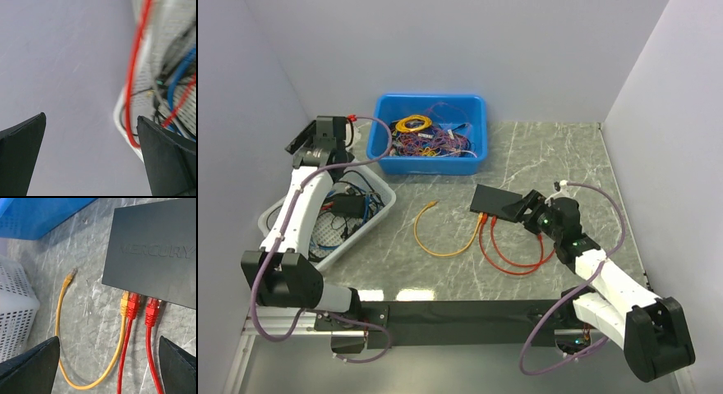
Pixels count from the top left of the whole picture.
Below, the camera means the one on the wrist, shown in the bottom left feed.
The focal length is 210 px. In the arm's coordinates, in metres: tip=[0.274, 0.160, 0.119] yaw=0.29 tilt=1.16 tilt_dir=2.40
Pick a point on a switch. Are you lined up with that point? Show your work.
Switch: at (176, 248)
Spot straight below the gripper: (191, 336)
Error right in the image ~ 0.002 m
Error up in the image ~ 0.086 m
Image right, in the arm's axes = (cos(yaw), sin(yaw)) = (cos(0.29), sin(0.29)) = (0.958, 0.286)
Image up, in the arm's axes = (-sin(yaw), cos(yaw)) = (-0.286, 0.958)
Move = error right * image right + error up * image up = 0.002 * (0.958, 0.286) + 0.086 * (-0.286, 0.958) = (-0.023, 0.083) m
Goal = tip + move = (0.274, 0.160) + (-0.023, 0.083) = (0.251, 0.243) m
Length of the move = sqrt((-0.023)**2 + 0.083**2) = 0.086 m
Lined up (within 0.02 m)? 0.086 >= 0.02, so no
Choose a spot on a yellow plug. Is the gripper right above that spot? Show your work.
Yellow plug: at (124, 306)
Spot straight below the gripper: (191, 336)
Error right in the image ~ -0.082 m
Error up in the image ~ 0.035 m
Image right, in the arm's axes = (cos(yaw), sin(yaw)) = (cos(0.29), sin(0.29)) = (0.958, 0.286)
Image up, in the arm's axes = (-sin(yaw), cos(yaw)) = (-0.286, 0.958)
Move = error right * image right + error up * image up = -0.082 * (0.958, 0.286) + 0.035 * (-0.286, 0.958) = (-0.089, 0.010) m
Goal = tip + move = (0.274, 0.160) + (-0.089, 0.010) = (0.185, 0.170) m
Length of the move = sqrt((-0.089)**2 + 0.010**2) = 0.090 m
Lined up (within 0.02 m)? 0.090 >= 0.02, so no
